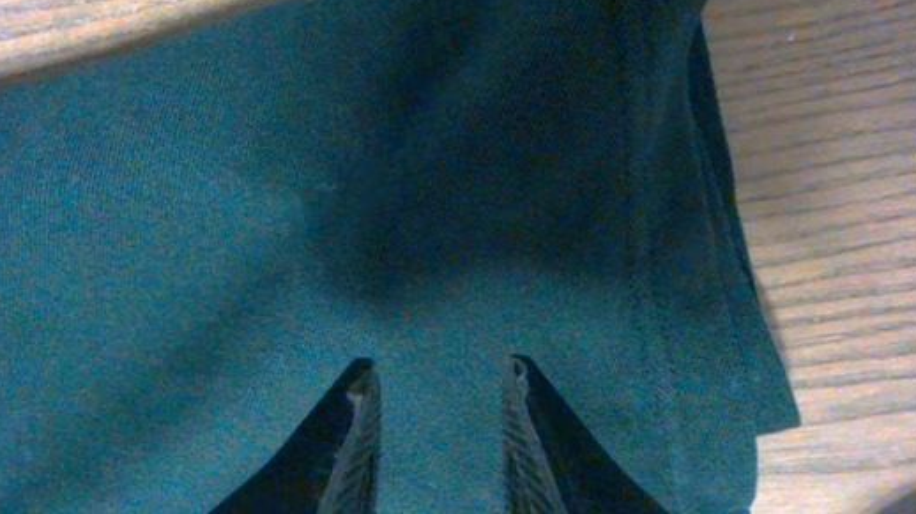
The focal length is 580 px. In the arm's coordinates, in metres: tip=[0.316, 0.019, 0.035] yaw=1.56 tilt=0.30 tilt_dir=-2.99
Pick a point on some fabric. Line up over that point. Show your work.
Fabric: pixel (396, 175)
Going straight down, the gripper lands at: (449, 317)
Gap right in the picture ≈ -0.012 m
Gap up in the picture ≈ 0.033 m
Picture right, in the arm's axes = (cos(yaw), sin(yaw)) = (cos(1.56), sin(1.56)) = (0.011, 1.000)
Picture up, in the arm's axes = (-sin(yaw), cos(yaw)) = (-1.000, 0.011)
Move = gap right × picture right + gap up × picture up = -0.012 × (0.011, 1.000) + 0.033 × (-1.000, 0.011) = (-0.033, -0.012) m
Goal = tip + move = (0.316, 0.019) + (-0.033, -0.012) = (0.283, 0.007) m
Length of the move = √((-0.033)² + (-0.012)²) = 0.035 m
Lined up before moving (within 0.02 m)? 0.035 ≥ 0.02, so no
